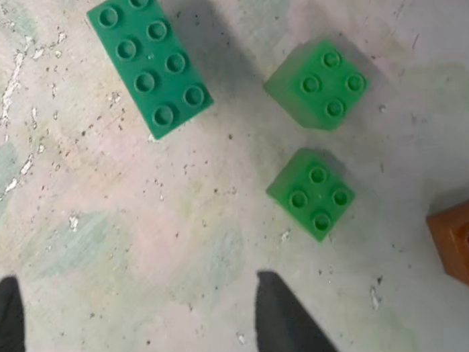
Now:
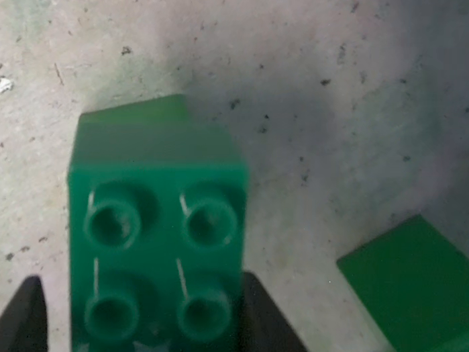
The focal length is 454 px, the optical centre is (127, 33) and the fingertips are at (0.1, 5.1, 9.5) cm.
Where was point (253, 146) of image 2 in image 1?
[195, 33]
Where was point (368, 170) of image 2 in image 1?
[259, 30]
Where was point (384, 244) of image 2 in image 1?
[283, 66]
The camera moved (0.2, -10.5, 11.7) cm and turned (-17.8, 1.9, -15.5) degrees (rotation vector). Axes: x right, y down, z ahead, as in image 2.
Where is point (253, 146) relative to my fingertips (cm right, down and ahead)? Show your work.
Match in image 1: (195, 33)
Lens distortion: small
With the camera's turn undone = (195, 33) rotated by (17.8, -1.9, 15.5) degrees = (199, -93)
Shift in y = -93 - 146 = -239 px
Pixels from centre = -93 - 33 = -126 px
Depth = (focal length * move down - pixels from centre * move ahead) / shift = (454 * (-10.5) - (-126) * 11.7) / (-239) = (-4767 - (-1474.2)) / (-239) = -3292.8 / (-239) = 13.8 cm
Right of the camera ≈ 3.8 cm
Down from the camera ≈ 3.2 cm
Offset = (right, down, depth) - fingertips = (3.8, 3.2, 13.8) - (0.1, 5.1, 9.5) = (3.7, -1.9, 4.3) cm
Between the fingers? no
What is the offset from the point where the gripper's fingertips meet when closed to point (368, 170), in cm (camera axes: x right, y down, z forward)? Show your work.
Match in image 1: (259, 30)
Lens distortion: small
With the camera's turn undone = (259, 30) rotated by (17.8, -1.9, 15.5) degrees = (263, -78)
Shift in y = -78 - 170 = -248 px
Pixels from centre = -78 - 33 = -111 px
Depth = (focal length * move down - pixels from centre * move ahead) / shift = (454 * (-10.5) - (-111) * 11.7) / (-248) = (-4767 - (-1298.7)) / (-248) = -3468.3 / (-248) = 14.0 cm
Right of the camera ≈ 7.4 cm
Down from the camera ≈ 3.9 cm
Offset = (right, down, depth) - fingertips = (7.4, 3.9, 14.0) - (0.1, 5.1, 9.5) = (7.3, -1.2, 4.5) cm
Between the fingers? no
